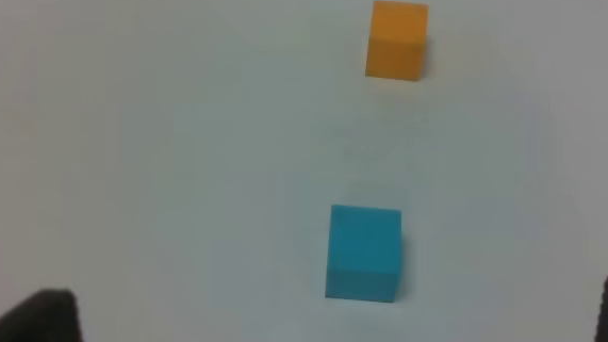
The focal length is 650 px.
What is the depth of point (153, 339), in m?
0.37
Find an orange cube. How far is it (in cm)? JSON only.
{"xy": [397, 41], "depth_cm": 46.3}
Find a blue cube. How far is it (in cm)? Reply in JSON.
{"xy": [364, 253], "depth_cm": 36.1}
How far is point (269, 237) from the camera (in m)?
0.41
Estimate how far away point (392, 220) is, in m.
0.37
